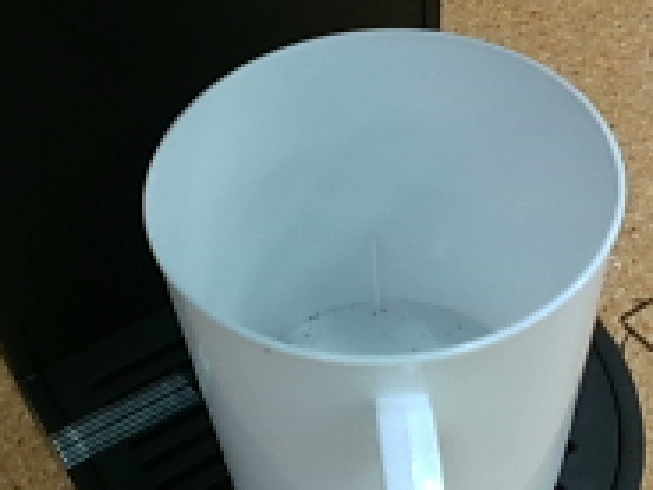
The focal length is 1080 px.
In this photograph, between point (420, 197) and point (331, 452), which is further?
point (420, 197)

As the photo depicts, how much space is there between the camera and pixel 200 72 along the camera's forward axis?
21.9cm

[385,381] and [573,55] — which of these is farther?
[573,55]

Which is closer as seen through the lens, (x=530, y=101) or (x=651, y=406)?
(x=530, y=101)

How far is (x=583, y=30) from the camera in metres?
0.367

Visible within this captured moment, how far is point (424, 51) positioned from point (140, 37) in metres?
0.055

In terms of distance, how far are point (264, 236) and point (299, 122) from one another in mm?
26

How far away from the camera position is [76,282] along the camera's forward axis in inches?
9.27

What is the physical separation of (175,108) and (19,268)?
47mm

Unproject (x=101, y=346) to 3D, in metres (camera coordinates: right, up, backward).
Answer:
(-0.052, -0.023, -0.250)

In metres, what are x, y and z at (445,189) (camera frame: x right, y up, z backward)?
(0.023, 0.011, -0.210)

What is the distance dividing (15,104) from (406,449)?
10.5cm

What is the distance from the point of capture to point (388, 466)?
0.451 ft

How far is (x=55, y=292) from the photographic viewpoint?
23.4 centimetres

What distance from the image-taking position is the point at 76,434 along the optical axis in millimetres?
234

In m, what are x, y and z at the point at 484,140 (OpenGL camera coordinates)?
(0.028, 0.019, -0.197)

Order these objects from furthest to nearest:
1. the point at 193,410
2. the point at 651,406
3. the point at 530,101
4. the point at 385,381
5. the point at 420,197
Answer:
1. the point at 651,406
2. the point at 193,410
3. the point at 420,197
4. the point at 530,101
5. the point at 385,381

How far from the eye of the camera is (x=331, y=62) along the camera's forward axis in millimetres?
192

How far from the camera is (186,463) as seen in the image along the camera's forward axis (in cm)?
22.8

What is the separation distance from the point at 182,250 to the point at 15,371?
78mm

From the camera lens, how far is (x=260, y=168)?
202 millimetres

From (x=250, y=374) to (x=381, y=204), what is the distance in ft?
0.232

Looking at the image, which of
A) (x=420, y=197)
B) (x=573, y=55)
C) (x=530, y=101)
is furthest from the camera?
(x=573, y=55)
